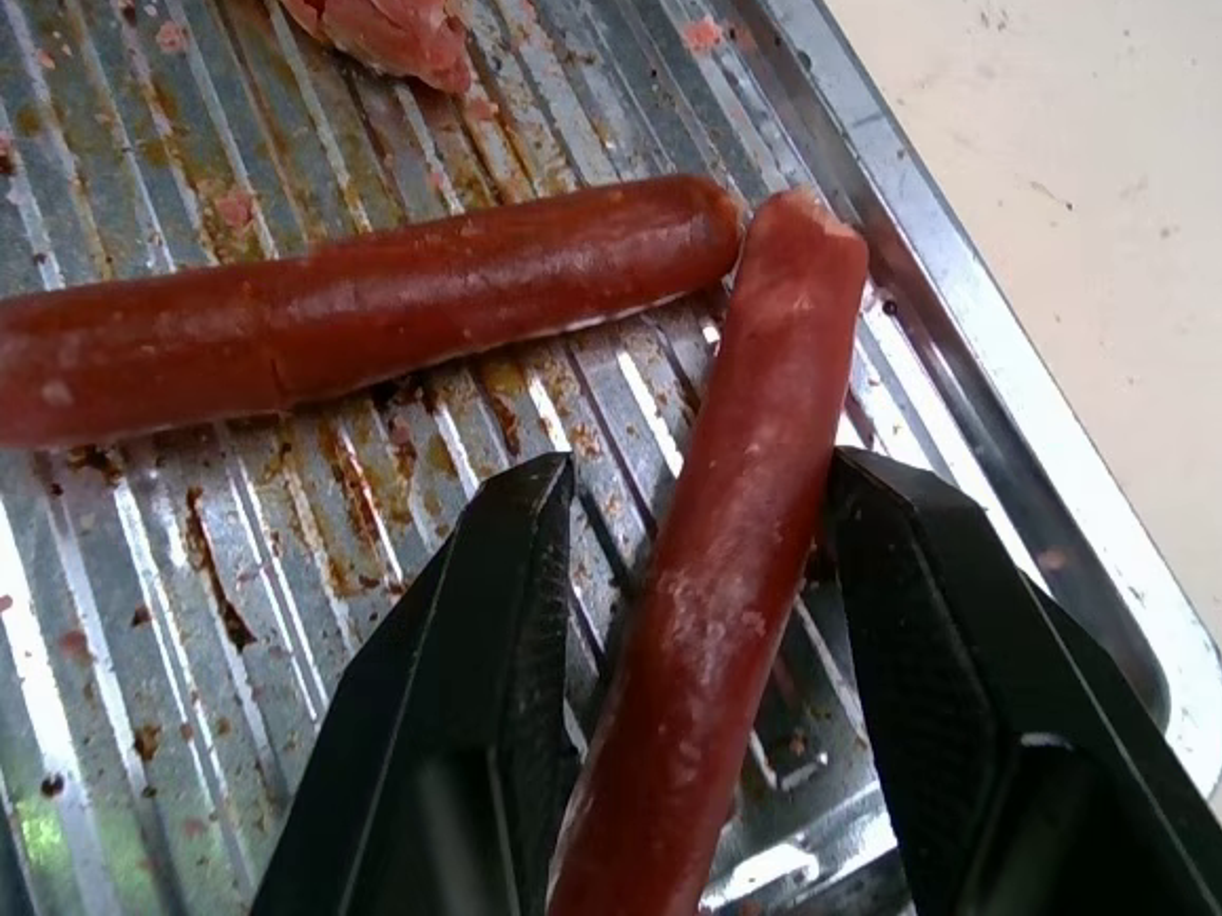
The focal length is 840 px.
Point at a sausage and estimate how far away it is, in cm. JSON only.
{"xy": [648, 800], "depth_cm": 8.9}
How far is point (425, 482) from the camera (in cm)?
11.4
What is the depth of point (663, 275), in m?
0.115
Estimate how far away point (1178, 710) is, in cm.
10.4
